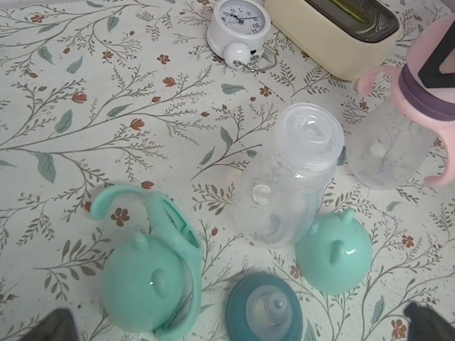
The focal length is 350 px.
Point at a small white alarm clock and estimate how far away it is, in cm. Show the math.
Position in the image: (238, 30)
Opposite edges: (211, 21), (263, 42)
Apparent size = sqrt((263 - 211)^2 + (42 - 21)^2) = 56 px
Actual size ≈ 7.3 cm
Depth = focal length * actual size / apparent size = 350 * 7.3 / 56 = 45.6 cm
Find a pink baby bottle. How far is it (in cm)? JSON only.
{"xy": [390, 142], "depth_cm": 36.6}
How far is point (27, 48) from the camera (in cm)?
42.1
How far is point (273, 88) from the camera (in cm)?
46.3
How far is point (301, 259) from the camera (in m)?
0.329
